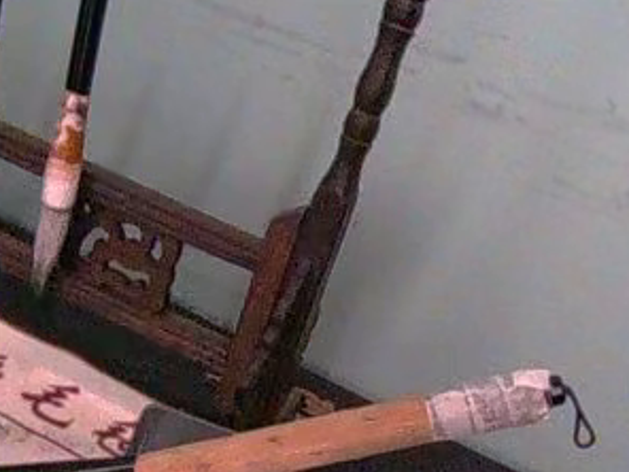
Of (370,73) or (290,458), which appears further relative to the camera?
(370,73)

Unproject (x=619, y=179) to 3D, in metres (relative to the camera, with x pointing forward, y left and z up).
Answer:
(0.378, -0.141, 0.027)

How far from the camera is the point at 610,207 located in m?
0.383

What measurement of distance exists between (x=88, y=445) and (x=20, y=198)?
20.1 centimetres

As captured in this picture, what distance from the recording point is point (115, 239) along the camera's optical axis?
34.7 centimetres

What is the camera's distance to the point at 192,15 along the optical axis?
44.4 centimetres

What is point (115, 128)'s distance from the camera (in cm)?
47.9

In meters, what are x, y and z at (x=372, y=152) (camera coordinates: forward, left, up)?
(0.423, -0.030, 0.041)

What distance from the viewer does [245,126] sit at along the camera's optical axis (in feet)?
1.468

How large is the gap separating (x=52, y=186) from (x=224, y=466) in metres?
0.151

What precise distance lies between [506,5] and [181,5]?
0.165 meters

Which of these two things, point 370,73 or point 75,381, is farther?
point 75,381

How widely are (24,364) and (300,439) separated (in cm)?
21.1

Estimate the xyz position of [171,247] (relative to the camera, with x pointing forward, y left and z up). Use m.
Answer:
(0.339, 0.055, -0.005)

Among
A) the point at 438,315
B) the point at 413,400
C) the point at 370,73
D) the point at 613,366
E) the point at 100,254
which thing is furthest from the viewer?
the point at 438,315

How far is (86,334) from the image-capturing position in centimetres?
42.3

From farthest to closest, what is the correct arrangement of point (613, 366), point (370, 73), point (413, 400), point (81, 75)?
point (613, 366)
point (81, 75)
point (370, 73)
point (413, 400)

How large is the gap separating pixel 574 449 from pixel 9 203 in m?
0.347

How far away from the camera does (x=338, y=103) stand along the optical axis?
42.4 centimetres

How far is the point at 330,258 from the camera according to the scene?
0.317 meters

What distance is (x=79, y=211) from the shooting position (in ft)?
1.132

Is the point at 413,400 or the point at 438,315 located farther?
the point at 438,315

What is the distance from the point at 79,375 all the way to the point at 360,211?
0.156 m
